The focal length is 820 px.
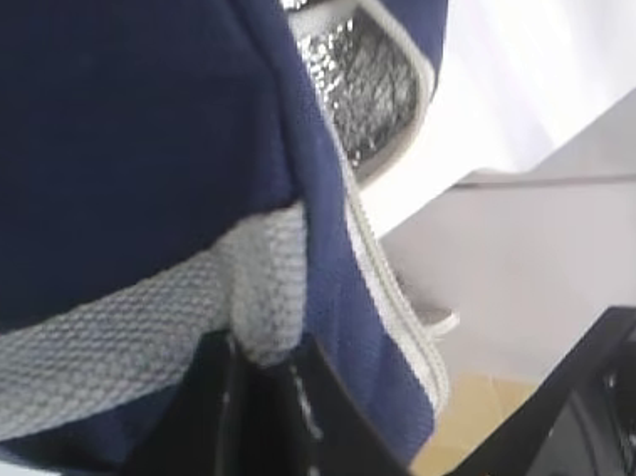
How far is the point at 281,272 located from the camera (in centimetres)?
10.6

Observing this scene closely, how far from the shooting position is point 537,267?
126.8 centimetres

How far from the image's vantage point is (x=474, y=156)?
50.3 centimetres

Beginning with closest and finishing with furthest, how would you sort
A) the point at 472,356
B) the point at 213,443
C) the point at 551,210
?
the point at 213,443 < the point at 551,210 < the point at 472,356

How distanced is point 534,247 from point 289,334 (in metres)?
1.181

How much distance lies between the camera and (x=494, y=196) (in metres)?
1.217

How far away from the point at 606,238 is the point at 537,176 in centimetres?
12.2

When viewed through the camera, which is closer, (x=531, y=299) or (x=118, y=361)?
(x=118, y=361)

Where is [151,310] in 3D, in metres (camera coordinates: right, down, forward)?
(-0.022, 0.010, 0.110)

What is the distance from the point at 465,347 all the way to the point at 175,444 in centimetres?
147.3

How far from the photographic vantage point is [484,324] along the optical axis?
4.734ft

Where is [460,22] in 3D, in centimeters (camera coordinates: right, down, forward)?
(8.4, -12.8, 49.1)

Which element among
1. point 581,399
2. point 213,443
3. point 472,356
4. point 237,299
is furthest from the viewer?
point 472,356

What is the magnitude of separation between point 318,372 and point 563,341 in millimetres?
1310

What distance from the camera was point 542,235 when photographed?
1.218 m

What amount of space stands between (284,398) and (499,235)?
1199 millimetres

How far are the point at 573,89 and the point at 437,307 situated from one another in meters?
0.942

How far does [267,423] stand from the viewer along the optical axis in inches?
4.03

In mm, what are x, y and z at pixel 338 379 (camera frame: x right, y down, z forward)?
(2, 17, 105)

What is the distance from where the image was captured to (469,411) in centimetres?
173.6

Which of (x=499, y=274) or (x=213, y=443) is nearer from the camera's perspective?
(x=213, y=443)

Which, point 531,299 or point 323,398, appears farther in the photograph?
point 531,299

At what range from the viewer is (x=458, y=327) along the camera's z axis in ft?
4.896
